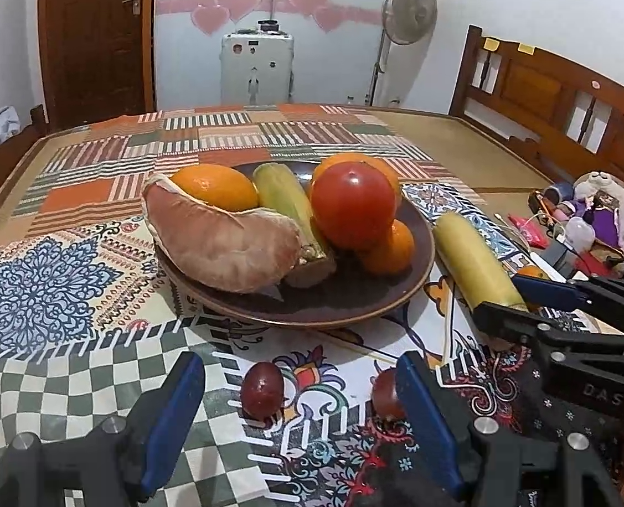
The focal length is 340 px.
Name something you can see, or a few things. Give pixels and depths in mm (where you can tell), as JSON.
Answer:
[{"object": "dark brown plate", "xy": [356, 300], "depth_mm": 191}, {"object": "wooden headboard", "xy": [578, 101]}, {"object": "tomato", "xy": [352, 203], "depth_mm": 170}]

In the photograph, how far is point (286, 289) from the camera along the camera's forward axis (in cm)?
20.1

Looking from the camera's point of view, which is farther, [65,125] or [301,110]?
[65,125]

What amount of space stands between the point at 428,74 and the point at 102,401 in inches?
83.26

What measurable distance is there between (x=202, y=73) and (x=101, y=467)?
214.0 cm

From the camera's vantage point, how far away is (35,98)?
1765 millimetres

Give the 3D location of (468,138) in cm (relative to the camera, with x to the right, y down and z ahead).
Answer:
(67.3, -49.8, 129.6)

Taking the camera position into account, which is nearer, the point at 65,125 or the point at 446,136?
the point at 446,136

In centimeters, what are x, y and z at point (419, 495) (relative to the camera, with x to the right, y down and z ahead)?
(4.9, 10.7, 11.8)

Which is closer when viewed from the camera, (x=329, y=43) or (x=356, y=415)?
(x=356, y=415)

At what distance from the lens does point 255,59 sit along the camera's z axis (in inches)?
58.74

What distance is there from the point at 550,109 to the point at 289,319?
4.789 ft

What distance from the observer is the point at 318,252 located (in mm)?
181

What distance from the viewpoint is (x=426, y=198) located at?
342 millimetres

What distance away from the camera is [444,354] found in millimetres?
184

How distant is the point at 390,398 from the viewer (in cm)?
14.6

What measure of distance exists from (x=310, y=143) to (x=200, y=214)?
821 mm

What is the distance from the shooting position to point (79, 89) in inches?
75.50
